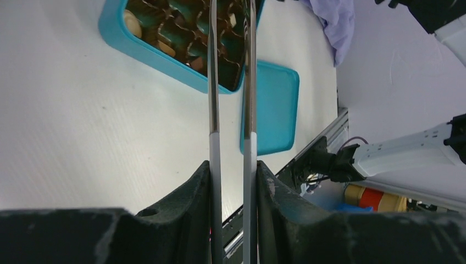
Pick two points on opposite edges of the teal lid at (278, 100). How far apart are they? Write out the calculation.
Actual span ≈ 19.0 cm
Opposite edges: (278, 65), (278, 151)
Span in pixels = 151 - 65 = 86 px
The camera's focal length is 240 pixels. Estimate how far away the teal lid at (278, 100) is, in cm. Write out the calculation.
Distance from the camera = focal length × actual span / span in pixels = 240 × 19.0 / 86 = 53.0 cm
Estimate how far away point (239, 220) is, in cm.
47.9
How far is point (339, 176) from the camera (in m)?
0.59
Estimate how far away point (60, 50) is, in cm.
23.5
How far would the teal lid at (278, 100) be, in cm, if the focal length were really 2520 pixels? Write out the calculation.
Distance from the camera = focal length × actual span / span in pixels = 2520 × 19.0 / 86 = 556.7 cm
